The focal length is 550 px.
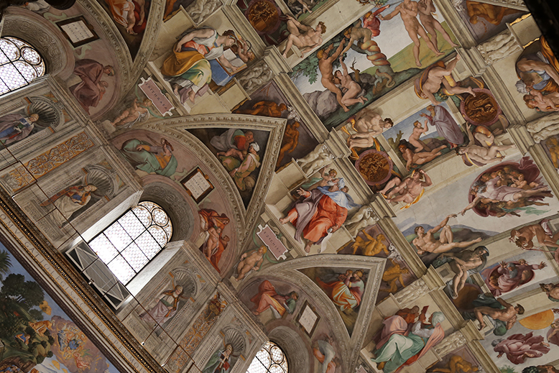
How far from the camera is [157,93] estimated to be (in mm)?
12099

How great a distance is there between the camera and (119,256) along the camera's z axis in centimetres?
1112

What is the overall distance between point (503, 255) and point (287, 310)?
614cm

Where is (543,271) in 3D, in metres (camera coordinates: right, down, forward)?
(7.39, 2.37, 14.69)

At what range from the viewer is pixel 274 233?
13.6 meters

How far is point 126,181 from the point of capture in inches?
450

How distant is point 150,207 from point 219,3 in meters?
4.64

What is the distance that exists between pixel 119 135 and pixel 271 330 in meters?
5.75

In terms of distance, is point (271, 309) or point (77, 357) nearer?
point (77, 357)

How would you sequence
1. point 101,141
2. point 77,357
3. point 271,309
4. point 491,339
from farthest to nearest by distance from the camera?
1. point 491,339
2. point 271,309
3. point 101,141
4. point 77,357

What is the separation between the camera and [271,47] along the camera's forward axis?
12.4 metres

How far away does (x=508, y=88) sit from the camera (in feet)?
40.5

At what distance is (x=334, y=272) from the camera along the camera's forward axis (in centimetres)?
1452

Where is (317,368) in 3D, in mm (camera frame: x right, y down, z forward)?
(988, 4660, 13869)

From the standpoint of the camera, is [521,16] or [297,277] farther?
[297,277]

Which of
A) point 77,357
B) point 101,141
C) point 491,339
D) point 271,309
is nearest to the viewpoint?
point 77,357

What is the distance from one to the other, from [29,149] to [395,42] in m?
7.91

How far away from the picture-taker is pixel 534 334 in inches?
622

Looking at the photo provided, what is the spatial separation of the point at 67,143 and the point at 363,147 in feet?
22.2

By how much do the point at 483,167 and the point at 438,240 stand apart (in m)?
2.43

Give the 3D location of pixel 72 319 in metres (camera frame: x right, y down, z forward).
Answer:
(-3.34, 2.17, 9.17)

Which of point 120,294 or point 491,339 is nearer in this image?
point 120,294

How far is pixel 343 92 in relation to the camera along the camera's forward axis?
13154mm
